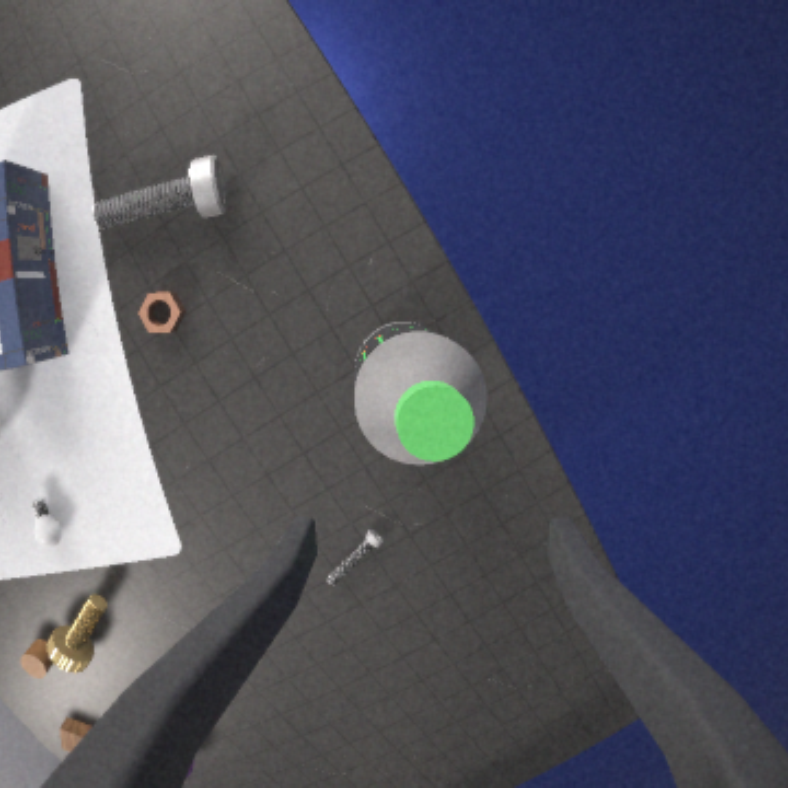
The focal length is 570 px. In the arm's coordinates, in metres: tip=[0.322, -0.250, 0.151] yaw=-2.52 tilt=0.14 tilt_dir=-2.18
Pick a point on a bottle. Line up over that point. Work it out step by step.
Bottle: pixel (427, 406)
Where the gripper would land: (401, 440)
Offset right in the picture ≈ 0.008 m
Offset up in the picture ≈ 0.019 m
Picture right, in the arm's axes = (cos(yaw), sin(yaw)) = (cos(-2.52), sin(-2.52)) = (-0.813, -0.582)
Picture up, in the arm's axes = (-sin(yaw), cos(yaw)) = (0.582, -0.813)
Move = offset right × picture right + offset up × picture up = 0.008 × (-0.813, -0.582) + 0.019 × (0.582, -0.813) = (0.005, -0.020) m
Goal = tip + move = (0.322, -0.250) + (0.005, -0.020) = (0.327, -0.270) m
Distance to move = √(0.005² + (-0.020)²) = 0.021 m
Lined up before moving (within 0.02 m)? 0.021 ≥ 0.02, so no
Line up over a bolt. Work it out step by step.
Bolt: pixel (355, 557)
Where the gripper would land: (401, 440)
Offset right in the picture ≈ -0.024 m
Offset up in the picture ≈ -0.117 m
Picture right, in the arm's axes = (cos(yaw), sin(yaw)) = (cos(-2.52), sin(-2.52)) = (-0.813, -0.582)
Picture up, in the arm's axes = (-sin(yaw), cos(yaw)) = (0.582, -0.813)
Move = offset right × picture right + offset up × picture up = -0.024 × (-0.813, -0.582) + (-0.117) × (0.582, -0.813) = (-0.049, 0.109) m
Goal = tip + move = (0.322, -0.250) + (-0.049, 0.109) = (0.273, -0.141) m
Distance to move = √((-0.049)² + 0.109²) = 0.120 m
Lined up before moving (within 0.02 m)? 0.120 ≥ 0.02, so no
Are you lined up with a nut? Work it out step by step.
Nut: pixel (149, 311)
Where the gripper would land: (401, 440)
Offset right in the picture ≈ -0.154 m
Offset up in the picture ≈ 0.055 m
Picture right, in the arm's axes = (cos(yaw), sin(yaw)) = (cos(-2.52), sin(-2.52)) = (-0.813, -0.582)
Picture up, in the arm's axes = (-sin(yaw), cos(yaw)) = (0.582, -0.813)
Move = offset right × picture right + offset up × picture up = -0.154 × (-0.813, -0.582) + 0.055 × (0.582, -0.813) = (0.157, 0.045) m
Goal = tip + move = (0.322, -0.250) + (0.157, 0.045) = (0.479, -0.205) m
Distance to move = √(0.157² + 0.045²) = 0.163 m
Lined up (within 0.02 m)? 0.163 ≥ 0.02, so no
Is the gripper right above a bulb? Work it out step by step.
Bulb: pixel (47, 524)
Where the gripper would land: (401, 440)
Offset right in the picture ≈ -0.252 m
Offset up in the picture ≈ -0.091 m
Picture right, in the arm's axes = (cos(yaw), sin(yaw)) = (cos(-2.52), sin(-2.52)) = (-0.813, -0.582)
Picture up, in the arm's axes = (-sin(yaw), cos(yaw)) = (0.582, -0.813)
Move = offset right × picture right + offset up × picture up = -0.252 × (-0.813, -0.582) + (-0.091) × (0.582, -0.813) = (0.152, 0.221) m
Goal = tip + move = (0.322, -0.250) + (0.152, 0.221) = (0.474, -0.029) m
Distance to move = √(0.152² + 0.221²) = 0.268 m
Lined up (within 0.02 m)? 0.268 ≥ 0.02, so no
